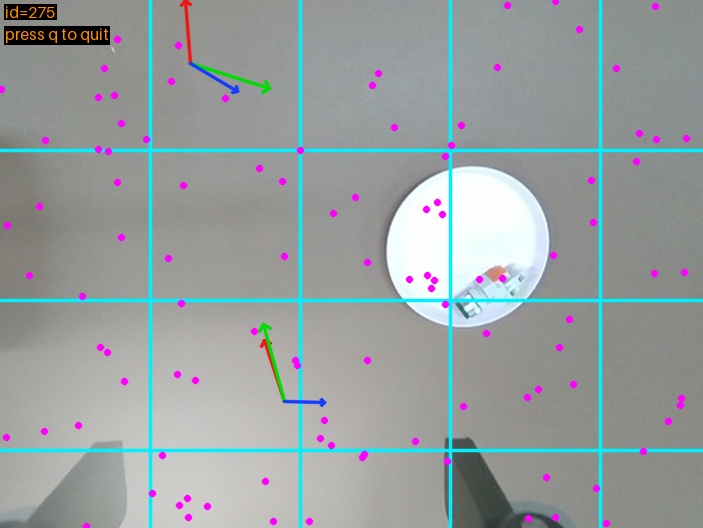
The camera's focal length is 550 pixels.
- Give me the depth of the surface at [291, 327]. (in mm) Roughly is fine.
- Roughly 645 mm.
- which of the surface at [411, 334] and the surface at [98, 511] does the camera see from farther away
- The surface at [411, 334].
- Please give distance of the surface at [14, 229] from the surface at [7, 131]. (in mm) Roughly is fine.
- Roughly 110 mm.
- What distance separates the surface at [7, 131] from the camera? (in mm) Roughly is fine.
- Roughly 567 mm.
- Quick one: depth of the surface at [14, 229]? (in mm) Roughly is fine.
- Roughly 593 mm.
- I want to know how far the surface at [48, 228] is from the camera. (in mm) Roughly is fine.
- Roughly 595 mm.
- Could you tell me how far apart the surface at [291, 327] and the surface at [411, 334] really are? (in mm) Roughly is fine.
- Roughly 145 mm.
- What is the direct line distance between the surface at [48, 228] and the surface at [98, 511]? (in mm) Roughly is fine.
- Roughly 555 mm.
